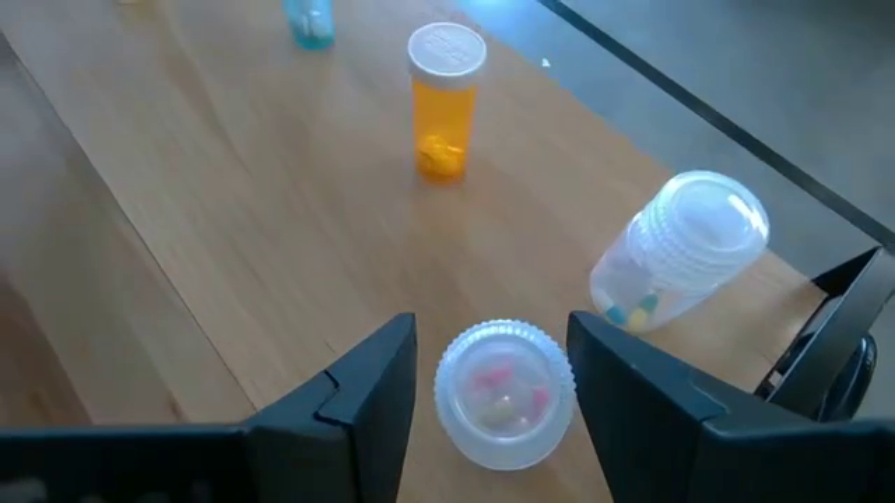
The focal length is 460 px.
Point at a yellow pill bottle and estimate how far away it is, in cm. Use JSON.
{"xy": [445, 48], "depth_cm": 14.8}
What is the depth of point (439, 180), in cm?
19.8
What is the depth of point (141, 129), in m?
0.200
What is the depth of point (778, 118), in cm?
159.9
